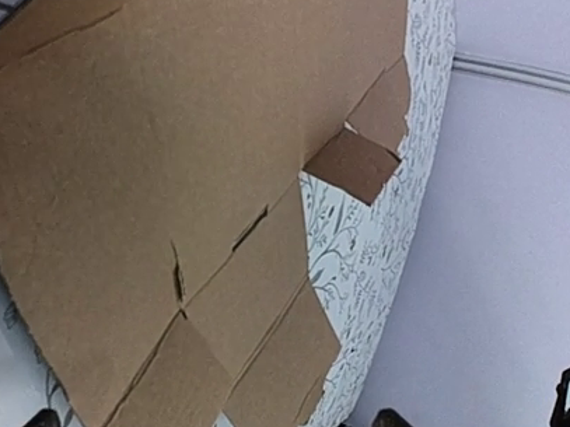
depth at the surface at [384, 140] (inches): 12.2
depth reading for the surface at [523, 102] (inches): 33.6
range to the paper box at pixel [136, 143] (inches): 4.8
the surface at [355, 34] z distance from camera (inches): 10.6
